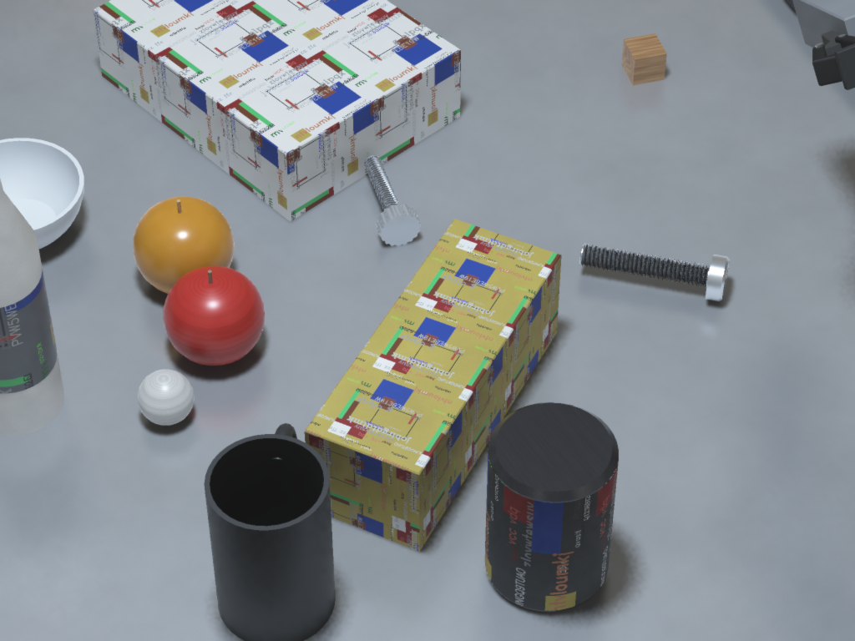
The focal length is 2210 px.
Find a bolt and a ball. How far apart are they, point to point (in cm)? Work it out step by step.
Bolt: pixel (660, 268), depth: about 147.9 cm
Ball: pixel (165, 397), depth: about 138.3 cm
Difference in the image plane: about 33.0 cm
Depth difference = 147.9 - 138.3 = 9.6 cm
Straight-line distance = sqrt(difference in the image plane^2 + depth difference^2) = sqrt(33.0^2 + 9.6^2) = 34.4 cm
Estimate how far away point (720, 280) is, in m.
1.46
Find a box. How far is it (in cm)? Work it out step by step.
Pixel: (283, 85)
Edge pixels: (147, 111), (459, 111)
Size in pixels = 459 - 147 = 312 px
Real size: about 22.7 cm
Distance = focal length * real size / size in pixels = 2210 * 22.7 / 312 = 160.8 cm
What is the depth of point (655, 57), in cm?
162.4
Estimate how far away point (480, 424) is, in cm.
136.7
